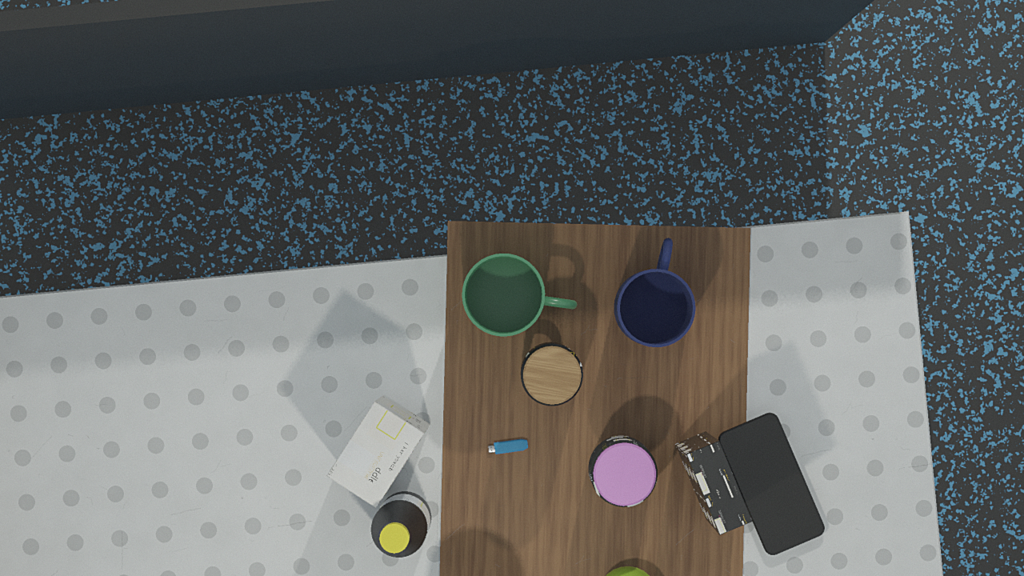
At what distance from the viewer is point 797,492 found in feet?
8.62

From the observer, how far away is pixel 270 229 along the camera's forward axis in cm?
326.1

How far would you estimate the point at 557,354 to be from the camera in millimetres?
2525

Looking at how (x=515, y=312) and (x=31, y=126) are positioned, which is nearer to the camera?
(x=515, y=312)

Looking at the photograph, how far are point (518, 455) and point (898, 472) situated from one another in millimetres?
429

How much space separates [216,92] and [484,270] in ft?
2.27

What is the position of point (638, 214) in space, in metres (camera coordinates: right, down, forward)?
(0.177, -0.102, 3.259)

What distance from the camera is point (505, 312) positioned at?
8.645 feet

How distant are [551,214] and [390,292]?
0.66m

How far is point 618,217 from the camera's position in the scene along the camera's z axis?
3259mm

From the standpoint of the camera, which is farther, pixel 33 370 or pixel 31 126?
pixel 31 126

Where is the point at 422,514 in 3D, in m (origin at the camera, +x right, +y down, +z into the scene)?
(-0.096, 0.243, 2.507)

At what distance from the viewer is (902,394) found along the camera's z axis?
2.64 metres

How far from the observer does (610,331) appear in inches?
103.88

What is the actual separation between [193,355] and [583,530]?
0.48 metres

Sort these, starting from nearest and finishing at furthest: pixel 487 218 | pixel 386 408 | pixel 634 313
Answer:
pixel 386 408 < pixel 634 313 < pixel 487 218

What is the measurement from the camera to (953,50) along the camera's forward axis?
3.26 meters
